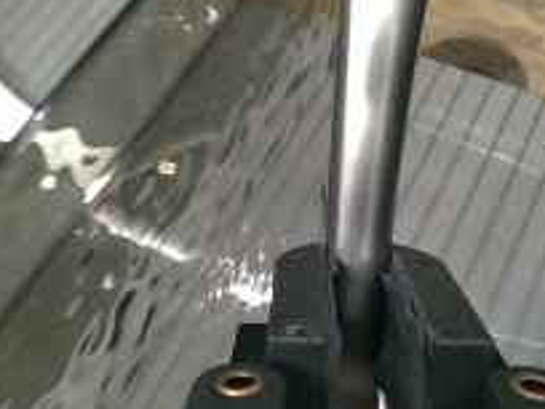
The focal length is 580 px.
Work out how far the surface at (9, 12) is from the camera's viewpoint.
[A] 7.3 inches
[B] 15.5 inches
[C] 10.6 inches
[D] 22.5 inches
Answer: C
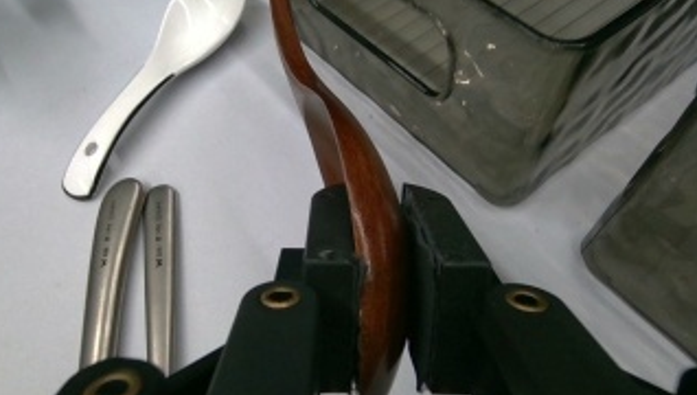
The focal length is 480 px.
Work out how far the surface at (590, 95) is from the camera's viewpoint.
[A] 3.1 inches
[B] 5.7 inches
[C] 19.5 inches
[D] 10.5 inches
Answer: B
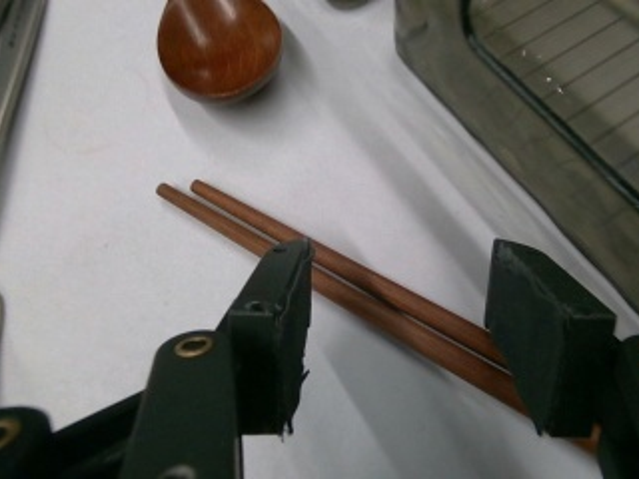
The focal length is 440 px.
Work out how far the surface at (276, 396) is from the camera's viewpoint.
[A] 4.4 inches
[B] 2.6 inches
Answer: B
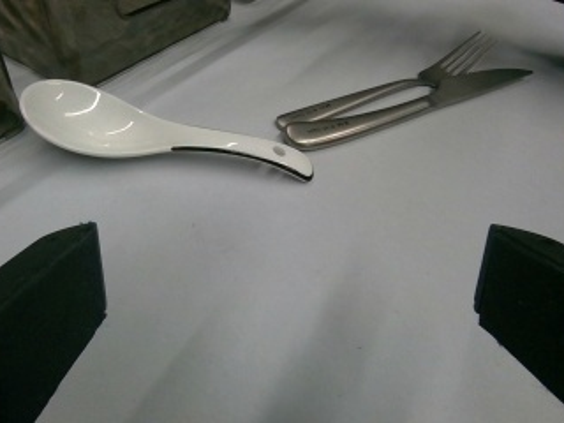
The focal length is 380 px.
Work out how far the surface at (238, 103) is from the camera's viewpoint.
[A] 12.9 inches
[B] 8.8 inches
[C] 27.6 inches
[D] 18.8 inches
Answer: B
